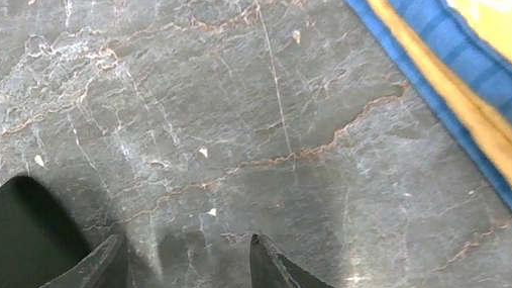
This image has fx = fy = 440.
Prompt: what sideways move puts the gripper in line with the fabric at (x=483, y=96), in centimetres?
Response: right by 9.3 cm

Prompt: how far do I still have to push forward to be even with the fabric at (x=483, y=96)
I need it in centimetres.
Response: 2.9 cm

